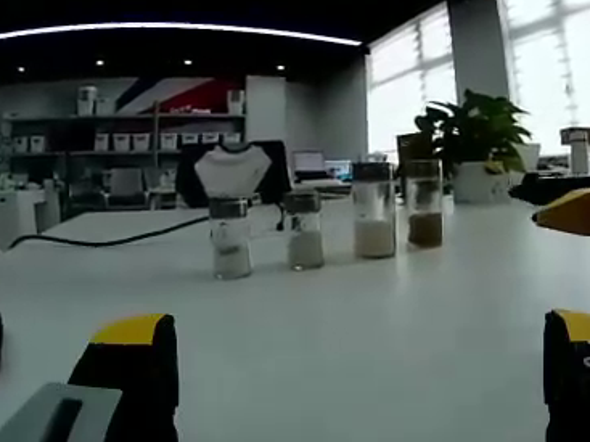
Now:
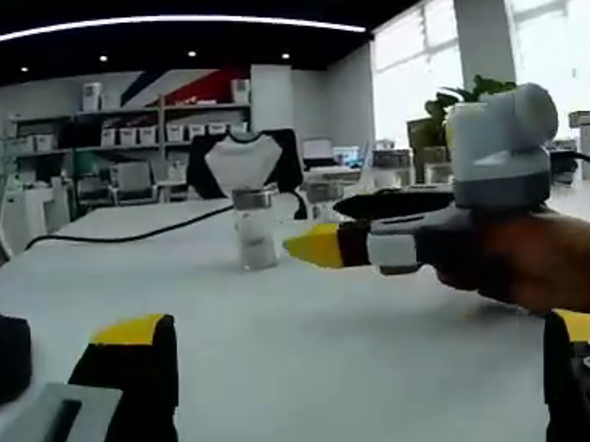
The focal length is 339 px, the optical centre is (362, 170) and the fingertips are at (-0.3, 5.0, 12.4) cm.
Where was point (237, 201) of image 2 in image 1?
[213, 210]
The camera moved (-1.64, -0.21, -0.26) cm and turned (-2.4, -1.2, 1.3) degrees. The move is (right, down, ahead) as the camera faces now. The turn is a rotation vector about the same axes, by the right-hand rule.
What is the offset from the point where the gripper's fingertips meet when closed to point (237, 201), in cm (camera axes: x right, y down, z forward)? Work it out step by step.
In image 1: (213, 210)
Lens distortion: too large to triangulate
Depth ~ 34.8 cm
Right of the camera ~ -13.5 cm
Down from the camera ~ 3.4 cm
From the fingertips = (right, down, depth) - fingertips = (-13.5, 3.4, 34.8) - (-0.3, 5.0, 12.4) = (-13.2, -1.6, 22.4) cm
Would the fingertips close on that exact spot? no
